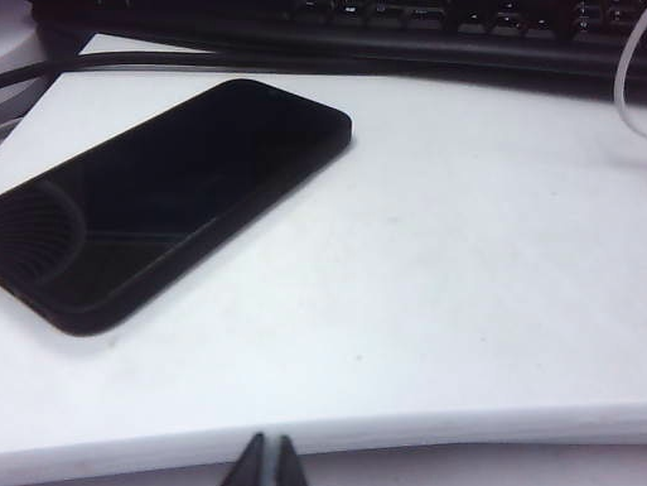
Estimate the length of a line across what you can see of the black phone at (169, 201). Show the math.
Physical size: about 16.7 cm
Opposite edges: (4, 287), (340, 112)
Apparent size = sqrt((340 - 4)^2 + (287 - 112)^2) = 379 px
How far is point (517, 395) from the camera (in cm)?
17.8
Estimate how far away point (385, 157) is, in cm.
28.0
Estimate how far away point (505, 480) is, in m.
0.179
